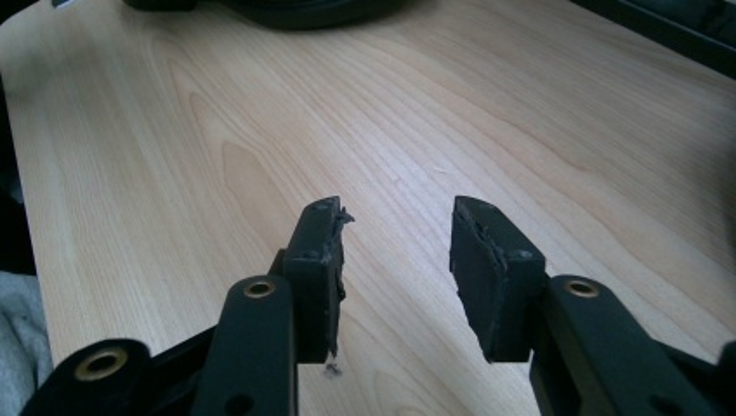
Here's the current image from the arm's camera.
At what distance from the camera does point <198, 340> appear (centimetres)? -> about 6.8 centimetres
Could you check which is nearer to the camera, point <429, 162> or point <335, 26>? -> point <429, 162>
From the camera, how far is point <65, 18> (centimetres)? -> about 34.7 centimetres
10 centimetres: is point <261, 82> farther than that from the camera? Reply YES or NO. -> YES
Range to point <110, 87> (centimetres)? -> about 28.0 centimetres
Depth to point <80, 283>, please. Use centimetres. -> about 20.0 centimetres
